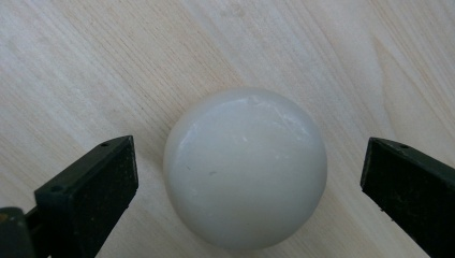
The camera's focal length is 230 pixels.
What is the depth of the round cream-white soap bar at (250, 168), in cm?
9.3
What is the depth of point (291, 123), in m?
0.09
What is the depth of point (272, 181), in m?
0.09
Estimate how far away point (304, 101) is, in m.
0.12
